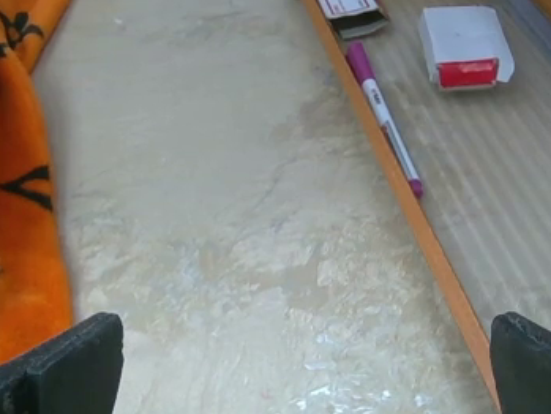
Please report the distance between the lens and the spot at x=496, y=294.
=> 30.5 centimetres
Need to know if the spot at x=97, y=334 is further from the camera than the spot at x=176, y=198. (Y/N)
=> N
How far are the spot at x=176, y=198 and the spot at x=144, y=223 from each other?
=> 2.4 centimetres
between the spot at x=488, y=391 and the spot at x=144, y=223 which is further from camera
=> The spot at x=144, y=223
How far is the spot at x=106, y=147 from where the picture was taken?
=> 39.6 centimetres
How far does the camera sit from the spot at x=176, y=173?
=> 37.8 centimetres
